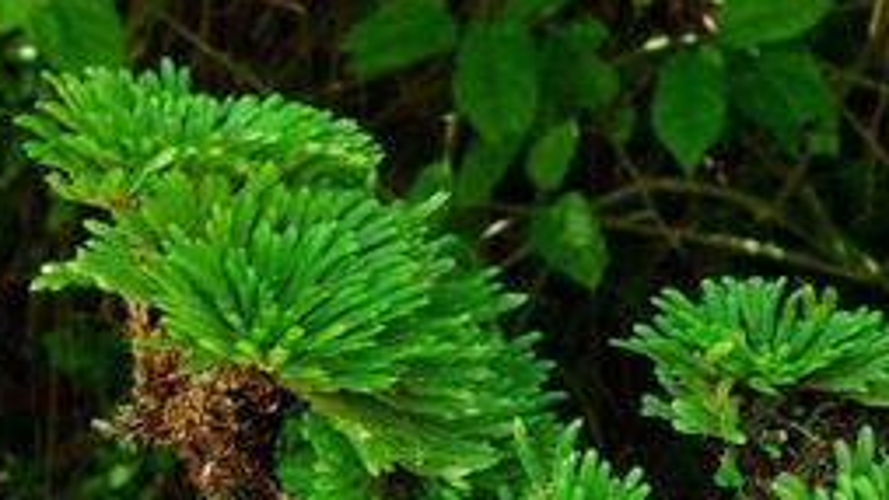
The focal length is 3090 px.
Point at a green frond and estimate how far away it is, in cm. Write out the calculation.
Location: (327, 309)
Opposite edges: (92, 222), (544, 403)
Span in pixels = √((544 - 92)² + (403 - 222)²) = 487 px
True span ≈ 7.8 cm
Depth = focal length × true span / span in pixels = 3090 × 7.8 / 487 = 49.5 cm
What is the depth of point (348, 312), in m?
0.484
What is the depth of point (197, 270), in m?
0.485
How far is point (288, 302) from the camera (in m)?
0.484
